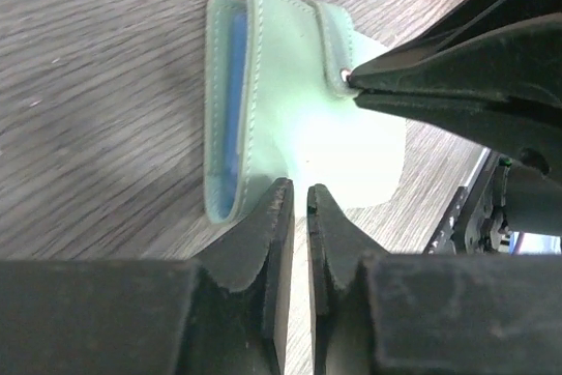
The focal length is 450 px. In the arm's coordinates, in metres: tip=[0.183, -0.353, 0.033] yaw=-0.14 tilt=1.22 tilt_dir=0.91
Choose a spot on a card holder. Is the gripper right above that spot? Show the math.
Card holder: at (288, 127)
Where the gripper would land: (297, 192)
Error right in the picture ~ -0.002 m
Error up in the picture ~ 0.021 m
Picture right, in the arm's axes = (cos(yaw), sin(yaw)) = (cos(-0.14), sin(-0.14)) = (0.990, -0.140)
Picture up, in the arm's axes = (-sin(yaw), cos(yaw)) = (0.140, 0.990)
Move = error right * picture right + error up * picture up = -0.002 * (0.990, -0.140) + 0.021 * (0.140, 0.990) = (0.001, 0.021) m
Target = tip + move = (0.183, -0.353) + (0.001, 0.021) = (0.184, -0.332) m
Distance to move = sqrt(0.001**2 + 0.021**2) = 0.021 m
Lined up (within 0.02 m)? 0.021 >= 0.02, so no
